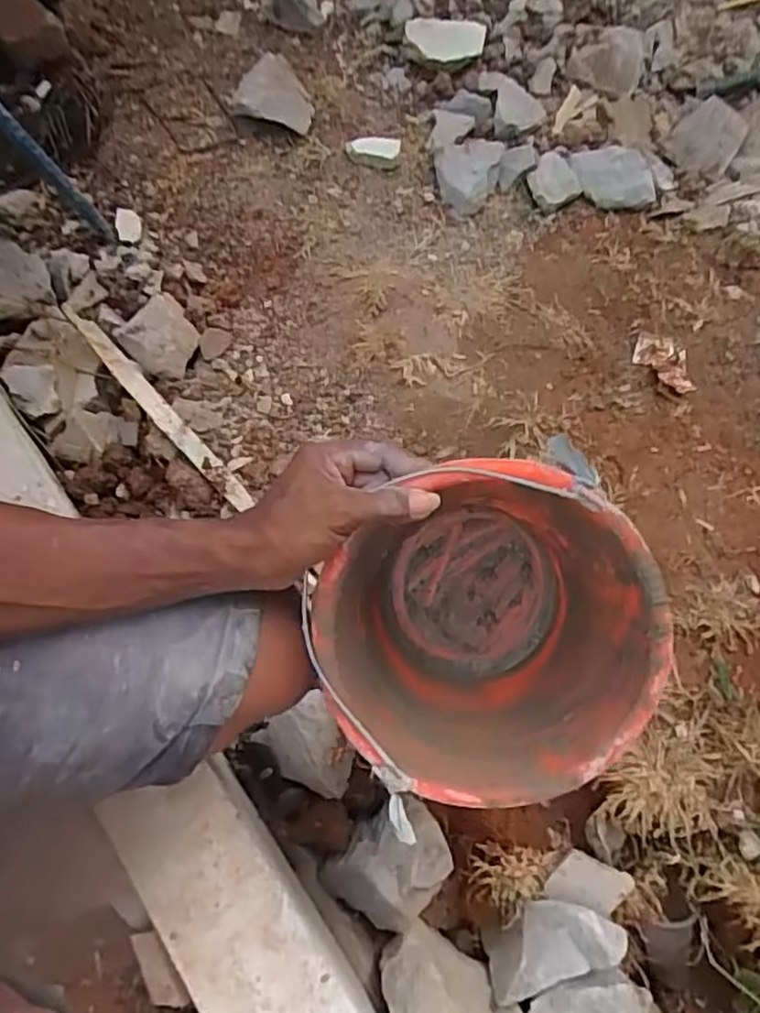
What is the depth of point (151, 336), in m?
0.919
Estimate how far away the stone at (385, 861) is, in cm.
74.7
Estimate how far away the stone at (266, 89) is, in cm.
112.9
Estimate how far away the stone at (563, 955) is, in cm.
70.5
